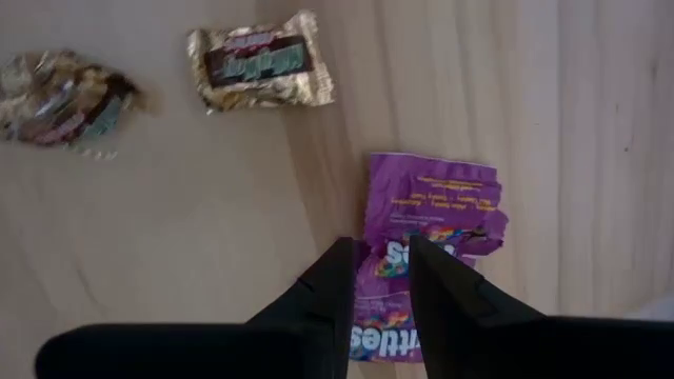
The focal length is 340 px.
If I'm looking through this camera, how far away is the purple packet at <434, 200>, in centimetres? 16.5
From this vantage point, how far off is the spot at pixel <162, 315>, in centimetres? 15.3
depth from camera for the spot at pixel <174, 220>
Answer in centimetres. 14.4
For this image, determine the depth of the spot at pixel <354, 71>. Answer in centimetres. 15.0
